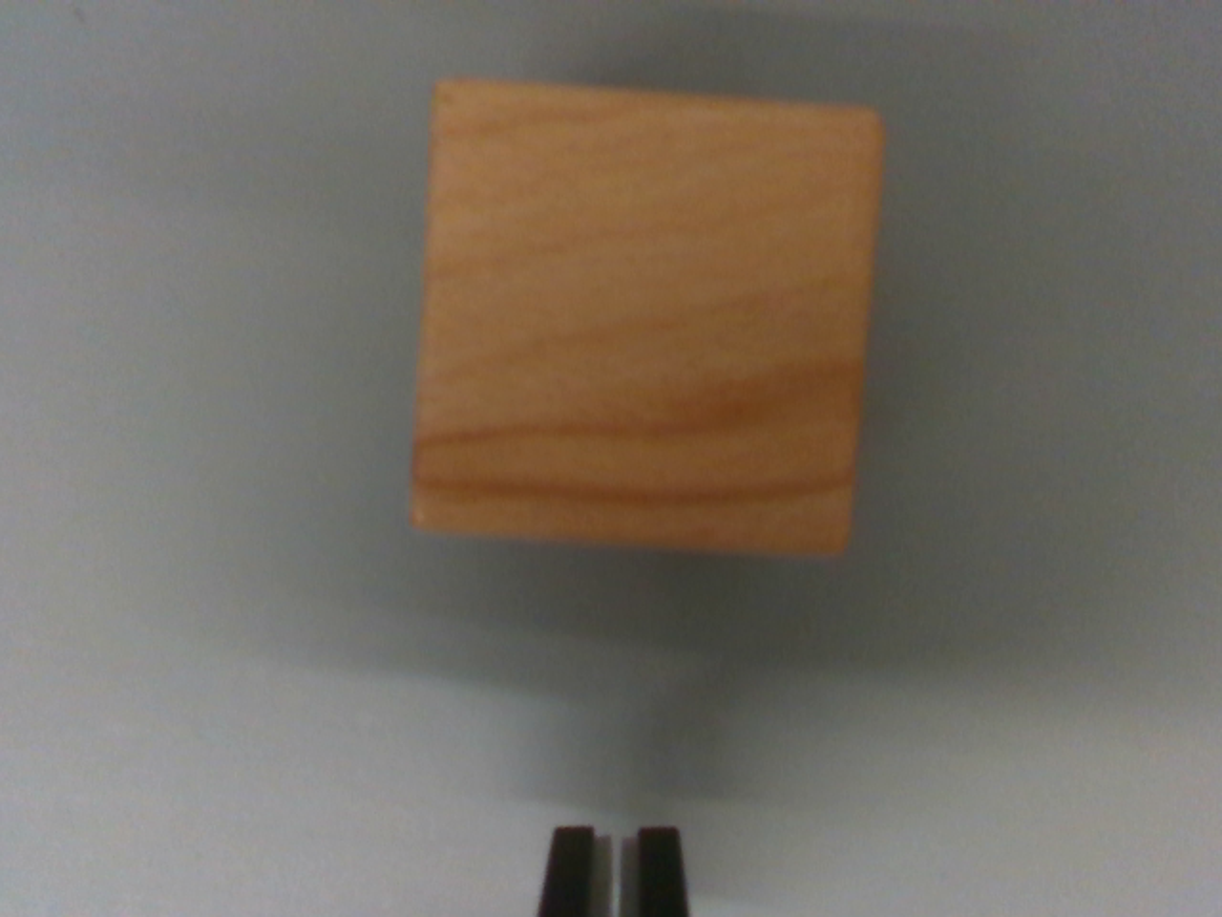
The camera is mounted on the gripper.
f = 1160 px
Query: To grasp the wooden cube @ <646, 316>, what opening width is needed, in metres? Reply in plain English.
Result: Probably around 0.044 meters.
